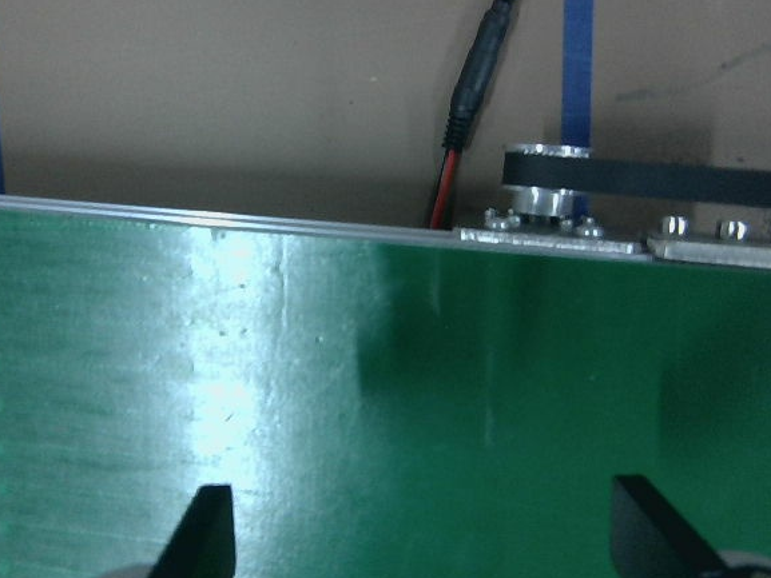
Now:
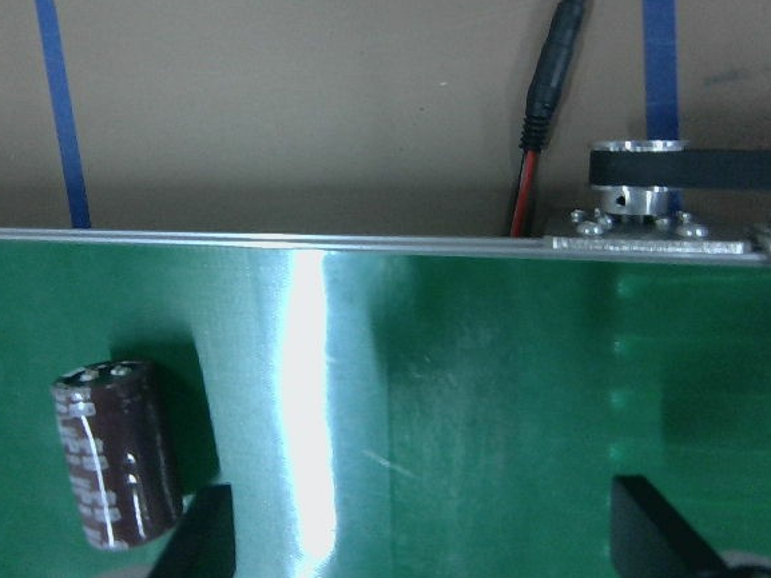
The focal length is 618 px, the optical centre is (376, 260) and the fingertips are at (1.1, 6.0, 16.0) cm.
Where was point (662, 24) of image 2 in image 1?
[580, 40]
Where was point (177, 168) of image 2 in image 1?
[101, 144]
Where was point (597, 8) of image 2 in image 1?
[522, 20]
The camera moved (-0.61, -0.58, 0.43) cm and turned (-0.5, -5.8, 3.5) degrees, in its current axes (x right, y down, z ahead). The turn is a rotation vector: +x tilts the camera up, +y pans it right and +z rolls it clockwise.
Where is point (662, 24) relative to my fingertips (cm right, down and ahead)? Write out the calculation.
Match in image 1: (580, 40)
Lens distortion: small
With the camera's turn undone = (580, 40) rotated by (0.5, 5.8, -3.5) degrees = (638, 11)
Disparity in x = 638 - 662 = -24 px
Pixels from centre = 638 - 376 = 262 px
Depth = (focal length * move right - pixels from centre * move ahead) / disparity = (618 * (-0.61) - 262 * 0.43) / (-24) = (-376.98 - 112.66) / (-24) = -489.64 / (-24) = 20.4 cm
Right of the camera = (x - centre x) * depth / focal length = (662 - 376) * 20.4 / 618 = 9.4 cm
Down from the camera = (y - centre y) * depth / focal length = (24 - 260) * 20.4 / 618 = -7.8 cm
From the fingertips = (right, down, depth) - fingertips = (9.4, -7.8, 20.4) - (1.1, 6.0, 16.0) = (8.3, -13.8, 4.4) cm
If I closed now, would that point be between the fingertips? no
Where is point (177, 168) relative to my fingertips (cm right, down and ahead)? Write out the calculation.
Match in image 1: (101, 144)
Lens distortion: small, but the point shifts too little to triangulate reliably
Depth: about 26.1 cm
Right of the camera = (x - centre x) * depth / focal length = (177 - 376) * 26.1 / 618 = -8.4 cm
Down from the camera = (y - centre y) * depth / focal length = (168 - 260) * 26.1 / 618 = -3.9 cm
From the fingertips = (right, down, depth) - fingertips = (-8.4, -3.9, 26.1) - (1.1, 6.0, 16.0) = (-9.5, -9.9, 10.1) cm
If I closed now, would that point be between the fingertips? no
